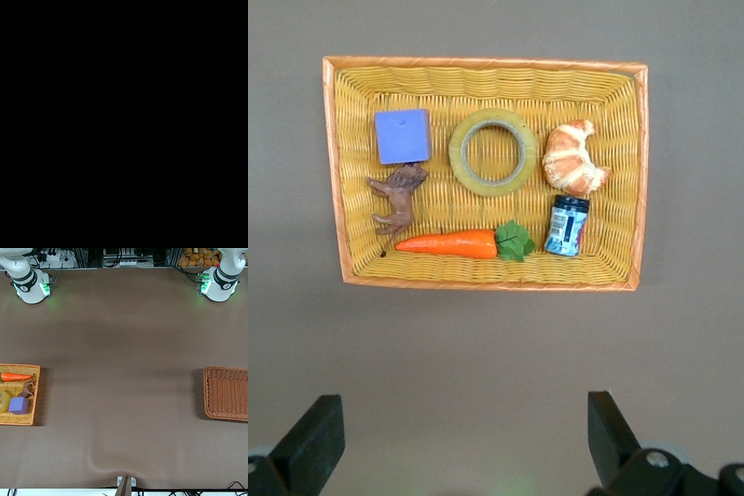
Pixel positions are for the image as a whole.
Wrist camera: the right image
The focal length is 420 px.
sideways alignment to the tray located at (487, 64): 0.5 cm to the right
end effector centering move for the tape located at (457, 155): 3.5 cm to the left; 13.6 cm up
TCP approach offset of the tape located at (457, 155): 40.6 cm
